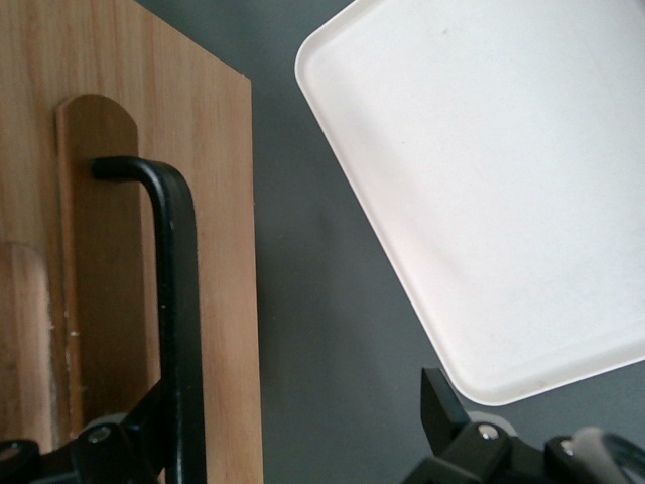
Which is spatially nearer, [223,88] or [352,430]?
[223,88]

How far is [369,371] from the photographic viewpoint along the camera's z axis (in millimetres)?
386

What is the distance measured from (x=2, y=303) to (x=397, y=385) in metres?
0.330

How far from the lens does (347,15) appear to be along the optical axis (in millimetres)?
365

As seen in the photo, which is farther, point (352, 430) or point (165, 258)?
point (352, 430)

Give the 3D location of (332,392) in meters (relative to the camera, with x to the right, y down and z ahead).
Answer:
(0.005, 0.156, 0.401)

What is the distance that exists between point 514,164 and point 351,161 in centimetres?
14.4

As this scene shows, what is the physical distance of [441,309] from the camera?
355mm

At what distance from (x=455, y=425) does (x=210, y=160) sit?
163 mm

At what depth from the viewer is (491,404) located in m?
0.341

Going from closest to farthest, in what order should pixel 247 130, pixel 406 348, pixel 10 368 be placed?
pixel 10 368 → pixel 247 130 → pixel 406 348

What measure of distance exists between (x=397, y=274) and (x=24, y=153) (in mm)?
297

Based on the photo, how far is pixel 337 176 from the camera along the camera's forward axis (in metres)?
0.383

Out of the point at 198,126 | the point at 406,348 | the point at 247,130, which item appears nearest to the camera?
the point at 198,126

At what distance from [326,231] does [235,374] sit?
20.9 cm

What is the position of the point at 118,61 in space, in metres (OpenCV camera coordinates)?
(-0.084, -0.072, 0.154)

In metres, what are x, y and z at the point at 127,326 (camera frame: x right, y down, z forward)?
(-0.075, 0.031, 0.144)

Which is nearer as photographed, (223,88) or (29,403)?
(29,403)

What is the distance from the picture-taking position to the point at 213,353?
0.619 ft

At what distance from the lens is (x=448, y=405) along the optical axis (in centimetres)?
11.0

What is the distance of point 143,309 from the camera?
151mm

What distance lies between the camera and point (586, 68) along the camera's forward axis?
305 millimetres

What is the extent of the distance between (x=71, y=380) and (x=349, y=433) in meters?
0.328
